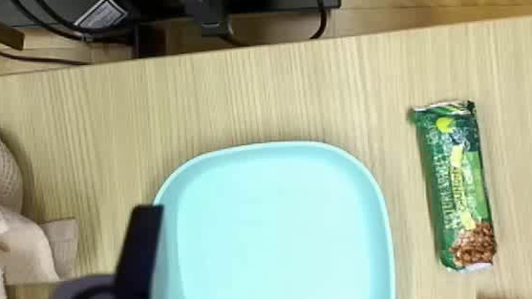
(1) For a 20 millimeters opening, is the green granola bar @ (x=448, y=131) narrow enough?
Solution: no
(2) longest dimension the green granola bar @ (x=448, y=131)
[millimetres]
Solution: 131 millimeters
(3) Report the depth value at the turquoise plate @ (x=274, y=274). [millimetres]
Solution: 562 millimeters
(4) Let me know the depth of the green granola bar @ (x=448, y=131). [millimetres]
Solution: 531 millimeters
